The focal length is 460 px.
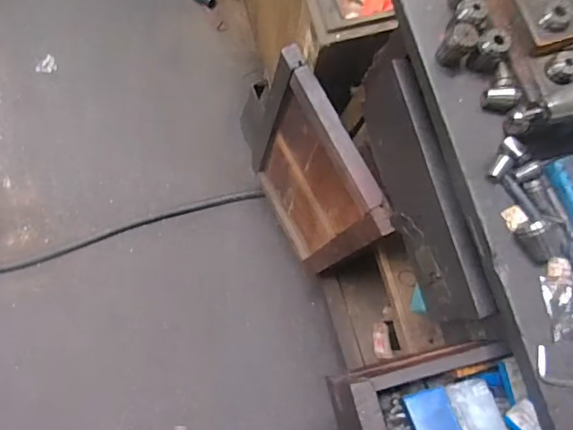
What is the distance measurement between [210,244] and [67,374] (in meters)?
0.507

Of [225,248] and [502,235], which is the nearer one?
[502,235]

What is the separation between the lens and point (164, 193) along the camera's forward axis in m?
1.247

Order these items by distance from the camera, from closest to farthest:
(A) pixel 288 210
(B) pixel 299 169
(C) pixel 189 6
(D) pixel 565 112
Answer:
1. (D) pixel 565 112
2. (B) pixel 299 169
3. (A) pixel 288 210
4. (C) pixel 189 6

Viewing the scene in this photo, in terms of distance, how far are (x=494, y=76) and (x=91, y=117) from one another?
1.040 metres

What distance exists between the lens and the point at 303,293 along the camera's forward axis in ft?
4.049

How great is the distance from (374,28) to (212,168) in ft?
2.310

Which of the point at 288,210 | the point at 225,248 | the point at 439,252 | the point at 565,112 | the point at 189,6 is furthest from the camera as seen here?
the point at 189,6

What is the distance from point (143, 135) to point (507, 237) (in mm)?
1004

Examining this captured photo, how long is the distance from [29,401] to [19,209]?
50.3 cm

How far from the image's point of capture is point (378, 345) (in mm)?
1066

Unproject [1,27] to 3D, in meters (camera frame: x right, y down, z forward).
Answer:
(-0.801, -0.522, 1.262)

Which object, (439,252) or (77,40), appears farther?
(77,40)

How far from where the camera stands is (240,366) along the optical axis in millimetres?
1185

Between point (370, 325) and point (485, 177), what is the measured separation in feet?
2.215

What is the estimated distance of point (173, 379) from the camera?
3.816 feet

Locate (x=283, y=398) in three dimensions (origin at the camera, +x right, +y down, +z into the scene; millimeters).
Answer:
(-12, 480, 1182)

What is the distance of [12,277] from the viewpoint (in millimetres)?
1135

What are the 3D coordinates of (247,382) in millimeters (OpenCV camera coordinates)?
(-106, 439, 1180)

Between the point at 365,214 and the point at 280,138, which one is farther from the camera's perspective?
the point at 280,138

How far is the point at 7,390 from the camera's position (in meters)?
1.089

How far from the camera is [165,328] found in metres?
1.189

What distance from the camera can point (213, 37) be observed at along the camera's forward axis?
4.484ft
